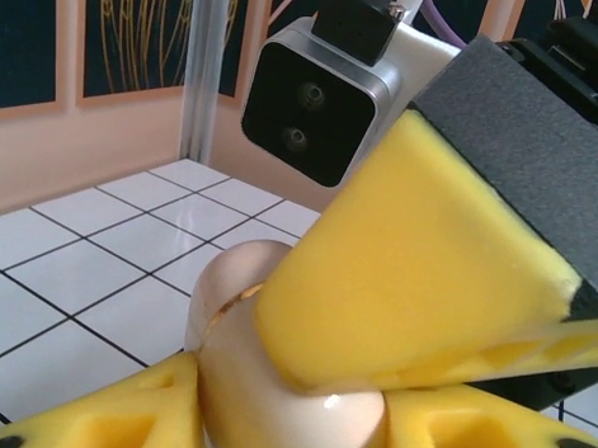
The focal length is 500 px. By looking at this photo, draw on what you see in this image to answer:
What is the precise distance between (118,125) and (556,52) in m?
0.71

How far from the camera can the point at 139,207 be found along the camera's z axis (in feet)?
2.13

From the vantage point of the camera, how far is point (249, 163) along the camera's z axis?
2.819 feet

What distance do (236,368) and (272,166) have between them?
77.6 cm

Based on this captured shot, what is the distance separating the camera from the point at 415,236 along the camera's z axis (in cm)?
6.6

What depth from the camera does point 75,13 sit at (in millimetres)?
598

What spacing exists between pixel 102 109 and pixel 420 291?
28.17 inches

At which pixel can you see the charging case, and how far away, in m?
(257, 404), 0.069 m

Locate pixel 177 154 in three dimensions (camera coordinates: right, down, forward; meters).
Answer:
(-0.217, -0.125, 0.882)

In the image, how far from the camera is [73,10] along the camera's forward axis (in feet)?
1.95

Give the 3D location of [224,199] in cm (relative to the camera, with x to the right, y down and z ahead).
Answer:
(-10.9, -3.5, 72.3)

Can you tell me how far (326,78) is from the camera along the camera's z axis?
147 millimetres

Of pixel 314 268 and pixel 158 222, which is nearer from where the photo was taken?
pixel 314 268

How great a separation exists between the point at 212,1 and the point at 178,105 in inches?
7.00

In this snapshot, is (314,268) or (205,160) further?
(205,160)

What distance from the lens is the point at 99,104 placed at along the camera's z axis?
68.5 centimetres

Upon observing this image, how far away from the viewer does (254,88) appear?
15.8cm

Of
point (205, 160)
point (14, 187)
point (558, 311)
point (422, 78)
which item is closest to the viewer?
point (558, 311)
